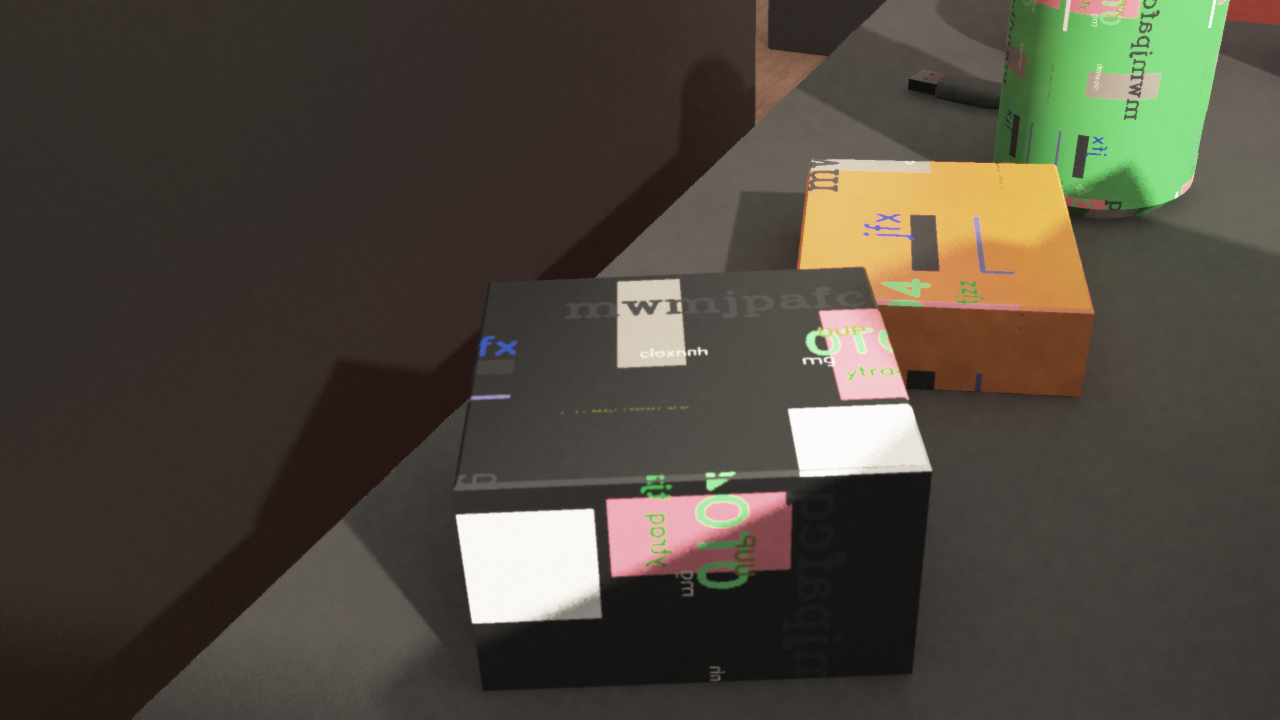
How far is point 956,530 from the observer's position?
29.2cm

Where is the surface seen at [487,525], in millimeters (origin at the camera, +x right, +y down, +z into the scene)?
(-27, 29, 234)

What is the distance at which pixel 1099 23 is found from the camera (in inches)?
14.89

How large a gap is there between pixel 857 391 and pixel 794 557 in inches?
1.34

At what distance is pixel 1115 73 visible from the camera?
1.259ft

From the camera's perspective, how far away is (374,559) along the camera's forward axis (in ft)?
0.96

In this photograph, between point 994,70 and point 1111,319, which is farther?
point 994,70

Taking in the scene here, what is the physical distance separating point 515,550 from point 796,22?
230.6 centimetres

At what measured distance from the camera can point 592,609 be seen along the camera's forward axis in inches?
9.66

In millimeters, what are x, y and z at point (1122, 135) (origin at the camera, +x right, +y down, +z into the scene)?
(145, -67, 393)

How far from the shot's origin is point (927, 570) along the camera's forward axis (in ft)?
0.92

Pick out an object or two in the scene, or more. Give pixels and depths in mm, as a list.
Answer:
- plug (958, 88): 495 mm

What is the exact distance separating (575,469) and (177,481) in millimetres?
180

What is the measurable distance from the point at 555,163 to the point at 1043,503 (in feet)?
0.92

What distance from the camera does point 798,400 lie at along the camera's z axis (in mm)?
247

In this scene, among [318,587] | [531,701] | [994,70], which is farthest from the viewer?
[994,70]

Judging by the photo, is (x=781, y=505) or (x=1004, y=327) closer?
(x=781, y=505)

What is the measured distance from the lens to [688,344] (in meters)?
0.27
